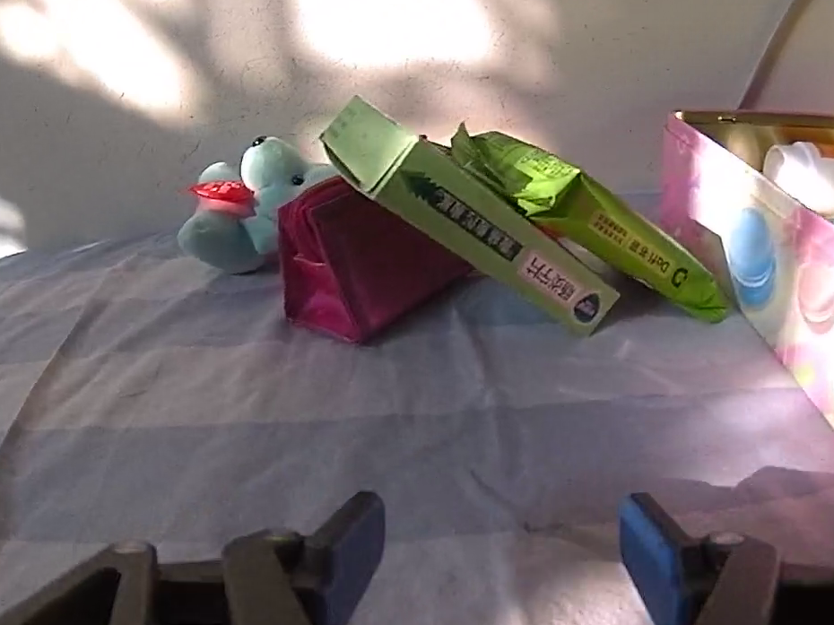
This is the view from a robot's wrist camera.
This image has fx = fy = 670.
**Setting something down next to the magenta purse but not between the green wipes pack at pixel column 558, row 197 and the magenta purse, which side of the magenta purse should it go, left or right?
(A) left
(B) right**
A

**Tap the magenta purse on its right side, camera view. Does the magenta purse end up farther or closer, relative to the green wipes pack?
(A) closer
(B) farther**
B

